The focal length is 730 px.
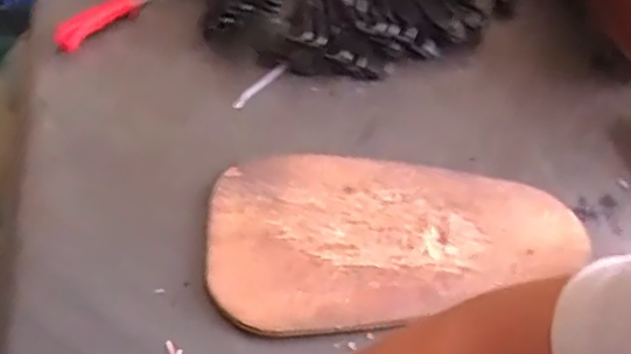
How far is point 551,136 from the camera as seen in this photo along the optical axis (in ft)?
2.740

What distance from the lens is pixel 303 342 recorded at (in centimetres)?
60.8

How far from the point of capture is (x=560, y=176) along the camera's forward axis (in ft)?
2.630

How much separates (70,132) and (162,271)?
0.195 m

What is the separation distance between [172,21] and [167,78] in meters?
0.103

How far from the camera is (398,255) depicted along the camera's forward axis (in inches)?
26.44

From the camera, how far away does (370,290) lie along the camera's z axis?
641 mm

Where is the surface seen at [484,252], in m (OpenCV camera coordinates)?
(0.156, 0.070, 0.681)

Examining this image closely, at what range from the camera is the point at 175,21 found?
0.879 metres

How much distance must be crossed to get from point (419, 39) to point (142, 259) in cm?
44.1

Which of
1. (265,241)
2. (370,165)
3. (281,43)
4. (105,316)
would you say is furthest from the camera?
(281,43)

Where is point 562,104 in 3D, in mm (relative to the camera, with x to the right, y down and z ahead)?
(290, -86, 869)

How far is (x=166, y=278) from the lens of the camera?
25.22 inches

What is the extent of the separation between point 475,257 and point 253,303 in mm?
209

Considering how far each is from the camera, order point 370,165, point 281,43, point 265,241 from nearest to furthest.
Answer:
point 265,241, point 370,165, point 281,43

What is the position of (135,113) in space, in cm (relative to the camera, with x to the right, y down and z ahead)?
(-18.6, -6.6, 75.8)

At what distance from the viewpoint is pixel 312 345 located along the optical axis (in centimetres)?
60.7

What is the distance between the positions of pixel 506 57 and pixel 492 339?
595 mm

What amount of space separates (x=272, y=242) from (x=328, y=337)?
0.109 metres

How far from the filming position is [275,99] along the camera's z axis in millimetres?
827

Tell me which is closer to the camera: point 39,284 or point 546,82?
point 39,284

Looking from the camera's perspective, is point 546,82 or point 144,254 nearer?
point 144,254

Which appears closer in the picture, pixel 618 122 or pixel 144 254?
pixel 144 254
